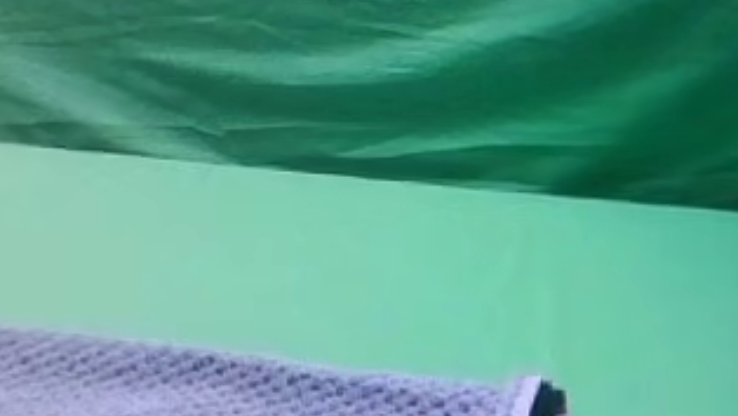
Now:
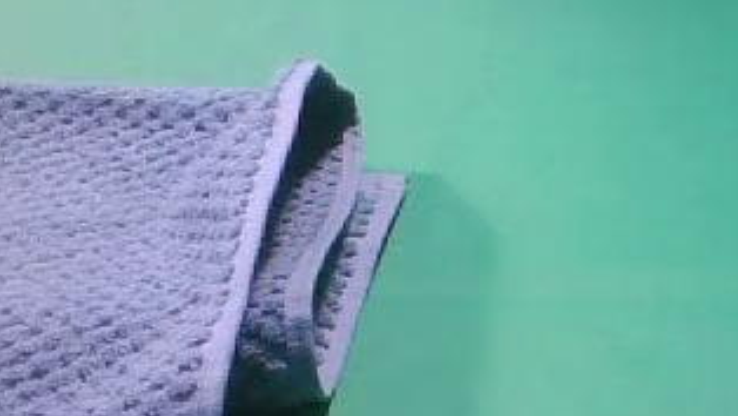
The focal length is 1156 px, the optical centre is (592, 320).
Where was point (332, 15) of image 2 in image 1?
[546, 287]
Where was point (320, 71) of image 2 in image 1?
[543, 384]
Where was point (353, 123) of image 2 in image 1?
[562, 412]
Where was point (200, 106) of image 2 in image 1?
[448, 398]
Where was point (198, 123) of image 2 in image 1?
[446, 412]
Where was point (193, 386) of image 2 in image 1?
out of view
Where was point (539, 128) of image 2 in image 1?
[711, 413]
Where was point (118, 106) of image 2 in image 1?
[387, 394]
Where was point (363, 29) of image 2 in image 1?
[571, 302]
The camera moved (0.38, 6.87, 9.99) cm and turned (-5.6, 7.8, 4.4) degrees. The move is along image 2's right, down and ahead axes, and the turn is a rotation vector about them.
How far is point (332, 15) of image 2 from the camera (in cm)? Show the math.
Match in image 1: (546, 287)
Lens distortion: small
With the camera's turn undone = (546, 287) rotated by (5.6, -7.8, -4.4) degrees = (379, 182)
Disparity in y = 182 - 15 = 167 px
Pixels from centre = 182 - 320 = -138 px
Depth = (focal length * move down - pixels from centre * move ahead) / disparity = (1156 * 6.87 - (-138) * 9.99) / 167 = (7941.72 - (-1378.62)) / 167 = 9320.34 / 167 = 55.8 cm
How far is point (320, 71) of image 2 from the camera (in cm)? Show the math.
Match in image 1: (543, 384)
Lens distortion: small
With the camera's turn undone = (543, 384) rotated by (5.6, -7.8, -4.4) degrees = (384, 281)
Disparity in y = 281 - 71 = 210 px
Pixels from centre = 281 - 320 = -39 px
Depth = (focal length * move down - pixels from centre * move ahead) / disparity = (1156 * 6.87 - (-39) * 9.99) / 210 = (7941.72 - (-389.61)) / 210 = 8331.33 / 210 = 39.7 cm
